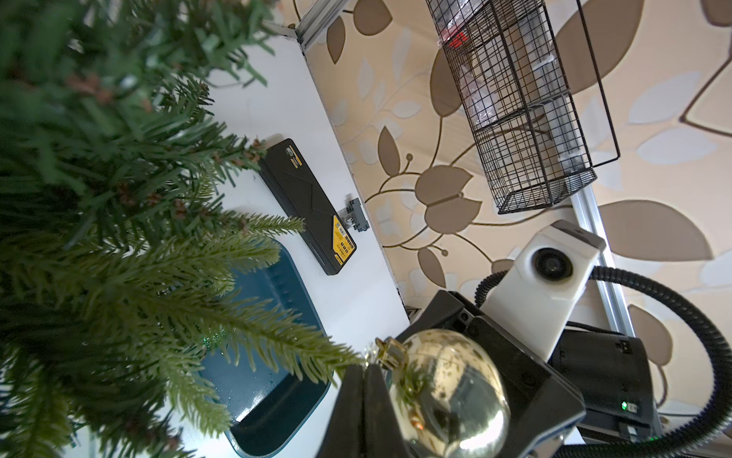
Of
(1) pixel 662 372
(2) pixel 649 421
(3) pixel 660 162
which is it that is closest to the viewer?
(2) pixel 649 421

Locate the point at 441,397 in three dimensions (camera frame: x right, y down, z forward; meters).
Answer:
(0.034, 0.071, 0.118)

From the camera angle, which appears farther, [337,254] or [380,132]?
[380,132]

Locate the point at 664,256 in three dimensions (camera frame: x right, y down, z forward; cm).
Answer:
(47.6, 4.2, 42.0)

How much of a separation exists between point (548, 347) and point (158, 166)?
242mm

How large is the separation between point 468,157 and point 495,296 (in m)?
0.402

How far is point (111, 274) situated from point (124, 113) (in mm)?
70

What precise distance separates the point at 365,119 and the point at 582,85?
1.368 feet

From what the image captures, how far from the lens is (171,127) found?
0.095 m

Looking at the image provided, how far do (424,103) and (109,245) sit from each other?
1.868 ft

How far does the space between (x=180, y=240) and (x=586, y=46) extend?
0.554m

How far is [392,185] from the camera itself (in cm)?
66.6

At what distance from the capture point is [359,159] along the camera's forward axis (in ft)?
2.284

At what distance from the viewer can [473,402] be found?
0.116 m

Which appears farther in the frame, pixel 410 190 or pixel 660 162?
pixel 410 190

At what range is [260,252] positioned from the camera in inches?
5.54

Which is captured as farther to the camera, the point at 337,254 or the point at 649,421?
the point at 337,254

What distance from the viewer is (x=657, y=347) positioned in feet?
1.518

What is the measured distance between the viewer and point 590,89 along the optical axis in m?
0.402

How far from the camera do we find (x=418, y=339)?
0.136 metres

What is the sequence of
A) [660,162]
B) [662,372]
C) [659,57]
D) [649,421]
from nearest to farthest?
[649,421]
[659,57]
[660,162]
[662,372]

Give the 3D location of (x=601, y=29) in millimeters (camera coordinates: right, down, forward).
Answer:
(338, -268, 377)

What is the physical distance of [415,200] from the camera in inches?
25.29
